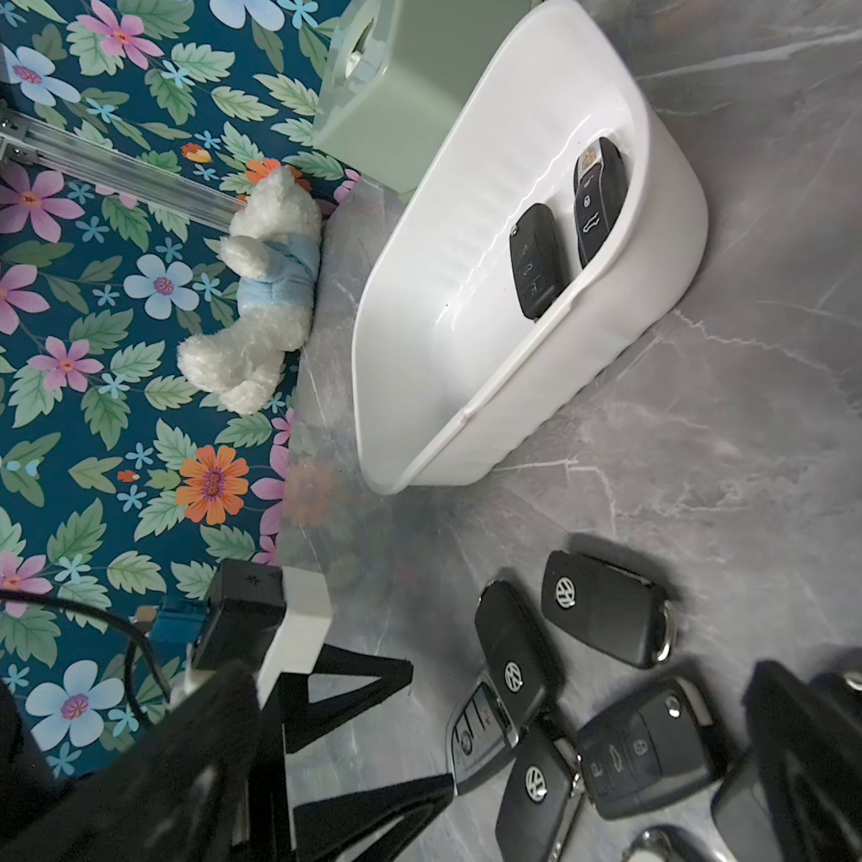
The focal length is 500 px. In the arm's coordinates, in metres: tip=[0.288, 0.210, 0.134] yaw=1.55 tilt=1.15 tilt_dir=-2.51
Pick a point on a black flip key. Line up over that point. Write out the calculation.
Black flip key: at (521, 665)
Spot straight below the gripper: (798, 653)
Error right in the picture ≈ -0.121 m
Error up in the picture ≈ -0.014 m
Picture right, in the arm's axes = (cos(yaw), sin(yaw)) = (cos(1.55), sin(1.55)) = (0.021, 1.000)
Picture up, in the arm's axes = (-sin(yaw), cos(yaw)) = (-1.000, 0.021)
Move = error right · picture right + error up · picture up = -0.121 · (0.021, 1.000) + (-0.014) · (-1.000, 0.021) = (0.011, -0.121) m
Target = tip + move = (0.288, 0.210) + (0.011, -0.121) = (0.299, 0.089) m
Distance to move = √(0.011² + (-0.121)²) = 0.121 m
Lined up to begin with (within 0.02 m)? 0.121 ≥ 0.02, so no
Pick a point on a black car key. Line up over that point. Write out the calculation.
Black car key: at (601, 603)
Spot straight below the gripper: (798, 653)
Error right in the picture ≈ -0.068 m
Error up in the picture ≈ 0.014 m
Picture right, in the arm's axes = (cos(yaw), sin(yaw)) = (cos(1.55), sin(1.55)) = (0.021, 1.000)
Picture up, in the arm's axes = (-sin(yaw), cos(yaw)) = (-1.000, 0.021)
Move = error right · picture right + error up · picture up = -0.068 · (0.021, 1.000) + 0.014 · (-1.000, 0.021) = (-0.015, -0.068) m
Target = tip + move = (0.288, 0.210) + (-0.015, -0.068) = (0.273, 0.142) m
Distance to move = √((-0.015)² + (-0.068)²) = 0.070 m
Lined up to begin with (within 0.02 m)? 0.070 ≥ 0.02, so no
